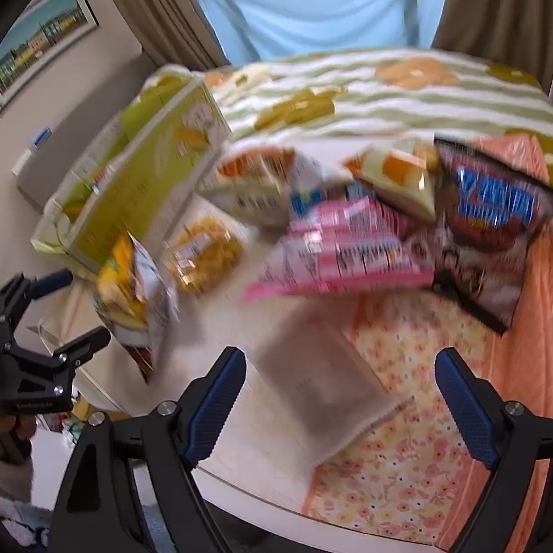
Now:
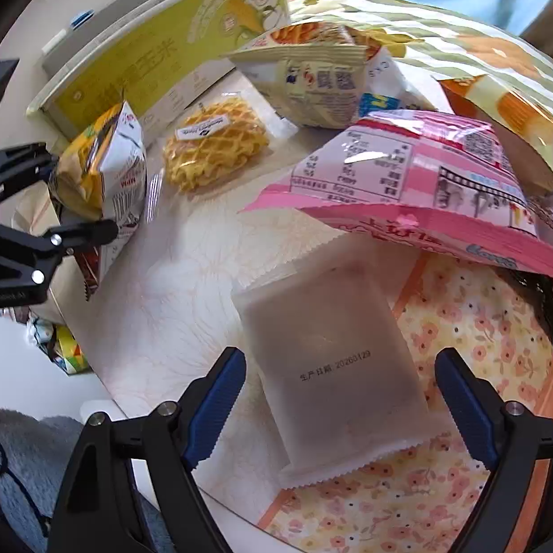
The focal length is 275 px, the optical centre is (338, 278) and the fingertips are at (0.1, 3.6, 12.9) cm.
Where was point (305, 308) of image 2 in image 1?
[291, 350]
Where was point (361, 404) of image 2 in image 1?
[340, 399]
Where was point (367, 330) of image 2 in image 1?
[331, 353]
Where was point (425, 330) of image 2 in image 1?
[375, 344]
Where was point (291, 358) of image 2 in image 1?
[290, 383]
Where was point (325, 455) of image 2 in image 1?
[327, 438]
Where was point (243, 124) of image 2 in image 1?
[219, 238]
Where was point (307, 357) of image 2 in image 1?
[300, 380]
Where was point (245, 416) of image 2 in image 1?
[276, 433]
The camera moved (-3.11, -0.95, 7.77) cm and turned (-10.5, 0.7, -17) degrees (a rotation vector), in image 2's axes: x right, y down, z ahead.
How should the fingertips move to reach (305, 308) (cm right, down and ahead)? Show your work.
Match in image 1: (291, 350)
Lens distortion: too large to triangulate
Estimated depth ≈ 13.2 cm
Right of the camera = (x − centre x) × depth ÷ focal length = (305 − 338) × 13.2 ÷ 275 = -1.6 cm
Down from the camera = (y − centre y) × depth ÷ focal length = (308 − 278) × 13.2 ÷ 275 = 1.4 cm
From the fingertips = (right, down, depth) − fingertips = (-1.6, 1.4, 13.2) − (0.1, 3.6, 12.9) = (-1.7, -2.2, 0.3) cm
If I closed now, would that point be between the fingertips? no
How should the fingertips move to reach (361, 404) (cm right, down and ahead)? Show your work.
Match in image 1: (340, 399)
Lens distortion: small
Corrected for the turn = (340, 399) rotated by (10.5, -0.7, 17) degrees = (310, 339)
Parallax in y = 339 − 404 = -65 px
Pixels from centre = 339 − 278 = 61 px
Depth = (focal length × move down − pixels from centre × move ahead) ÷ parallax = (275 × (-0.95) − 61 × 7.77) ÷ (-65) = (-261.25 − 473.97) ÷ (-65) = -735.22 ÷ (-65) = 11.3 cm
Right of the camera ≈ 1.0 cm
Down from the camera ≈ 5.6 cm
From the fingertips = (right, down, depth) − fingertips = (1.0, 5.6, 11.3) − (0.1, 3.6, 12.9) = (0.9, 2.0, -1.6) cm
If I closed now, would that point be between the fingertips? maybe
